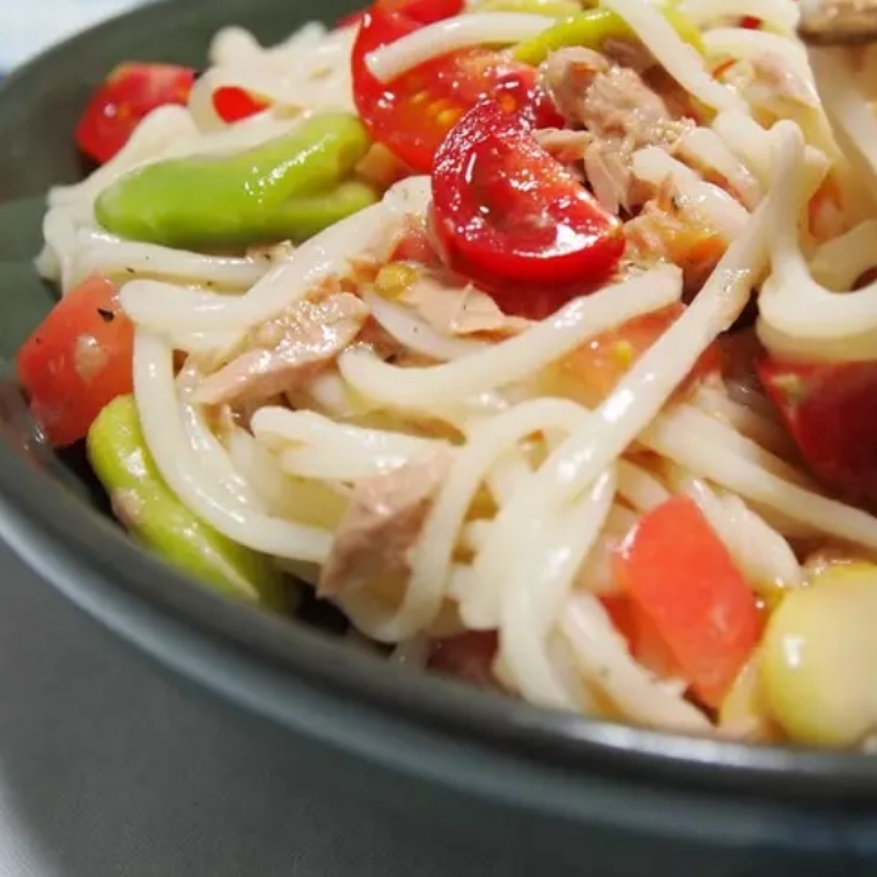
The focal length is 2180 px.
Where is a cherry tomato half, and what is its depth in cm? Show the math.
Position in the image: (517, 212)
Edge pixels: (449, 136), (588, 288)
Apparent span = √((588 − 449)² + (288 − 136)²) = 206 px
Real span ≈ 2.1 cm
Distance = focal length × real span ÷ apparent span = 2180 × 2.1 ÷ 206 = 22.2 cm
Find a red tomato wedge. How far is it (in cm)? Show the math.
Position in the image: (692, 594)
Edge pixels: (652, 513), (731, 684)
Apparent span = √((731 − 652)² + (684 − 513)²) = 188 px
Real span ≈ 1.7 cm
Distance = focal length × real span ÷ apparent span = 2180 × 1.7 ÷ 188 = 19.7 cm
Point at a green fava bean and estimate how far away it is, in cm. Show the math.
Position in the image: (245, 189)
Edge pixels: (97, 221), (368, 147)
Apparent span = √((368 − 97)² + (221 − 147)²) = 281 px
Real span ≈ 3.1 cm
Distance = focal length × real span ÷ apparent span = 2180 × 3.1 ÷ 281 = 24.0 cm
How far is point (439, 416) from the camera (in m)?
0.213
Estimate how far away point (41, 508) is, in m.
0.195
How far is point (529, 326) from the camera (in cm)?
21.3
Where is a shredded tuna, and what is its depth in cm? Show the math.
Position in the image: (287, 349)
Edge pixels: (197, 401), (363, 304)
Apparent span = √((363 − 197)² + (401 − 304)²) = 192 px
Real span ≈ 1.9 cm
Distance = focal length × real span ÷ apparent span = 2180 × 1.9 ÷ 192 = 21.6 cm
